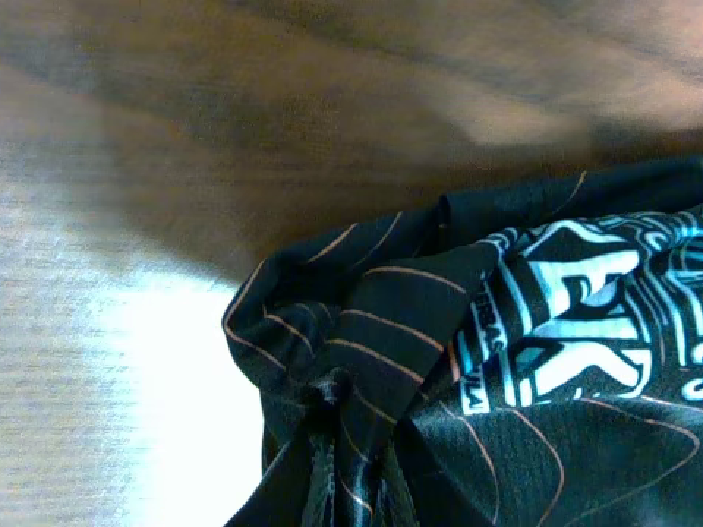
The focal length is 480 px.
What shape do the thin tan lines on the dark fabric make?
They are narrow stripes that bend and curve along the folds of the fabric.
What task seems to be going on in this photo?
A piece of dark printed cloth seems to be being grasped or moved on a wooden surface.
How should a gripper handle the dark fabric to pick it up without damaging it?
It should pinch a raised fold gently and lift slowly so that the fabric doesn't snag or stretch.
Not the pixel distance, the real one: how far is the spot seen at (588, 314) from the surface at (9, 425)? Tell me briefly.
Estimated: 13.0 cm.
